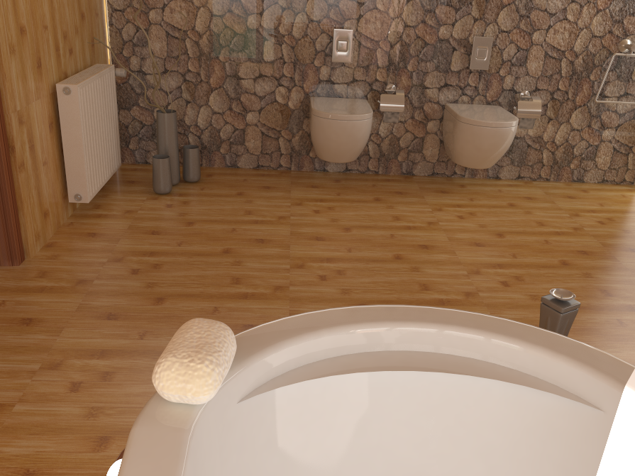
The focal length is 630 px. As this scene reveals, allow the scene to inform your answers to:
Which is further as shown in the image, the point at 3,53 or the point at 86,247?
the point at 86,247

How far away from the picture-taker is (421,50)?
3979 mm

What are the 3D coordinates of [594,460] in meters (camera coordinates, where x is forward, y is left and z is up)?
(1.05, -0.46, -0.37)

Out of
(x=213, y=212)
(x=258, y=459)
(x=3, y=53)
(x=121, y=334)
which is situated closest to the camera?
(x=258, y=459)

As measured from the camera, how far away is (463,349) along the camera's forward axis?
115cm

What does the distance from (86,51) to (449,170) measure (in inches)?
94.4

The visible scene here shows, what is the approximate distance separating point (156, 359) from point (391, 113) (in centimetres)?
240

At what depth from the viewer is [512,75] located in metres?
4.06

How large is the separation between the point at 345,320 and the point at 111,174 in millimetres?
2841

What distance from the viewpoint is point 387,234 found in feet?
11.0

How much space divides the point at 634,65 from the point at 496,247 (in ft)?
5.89

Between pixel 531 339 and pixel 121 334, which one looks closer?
pixel 531 339

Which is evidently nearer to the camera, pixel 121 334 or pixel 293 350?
pixel 293 350

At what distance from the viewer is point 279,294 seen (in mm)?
2660

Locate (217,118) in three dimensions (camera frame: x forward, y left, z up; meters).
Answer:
(4.10, 0.65, 0.78)

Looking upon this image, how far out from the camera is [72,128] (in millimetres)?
3087

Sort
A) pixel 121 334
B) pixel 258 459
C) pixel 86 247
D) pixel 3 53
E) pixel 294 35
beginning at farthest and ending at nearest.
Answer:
1. pixel 294 35
2. pixel 86 247
3. pixel 3 53
4. pixel 121 334
5. pixel 258 459

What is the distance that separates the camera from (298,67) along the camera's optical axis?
13.1 ft

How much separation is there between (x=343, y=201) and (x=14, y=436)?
236 cm

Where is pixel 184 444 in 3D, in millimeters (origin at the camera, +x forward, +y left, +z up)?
(838, 177, -276)

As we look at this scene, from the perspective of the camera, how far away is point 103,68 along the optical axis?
348cm

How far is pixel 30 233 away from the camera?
9.25 feet

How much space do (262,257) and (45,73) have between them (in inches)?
52.1
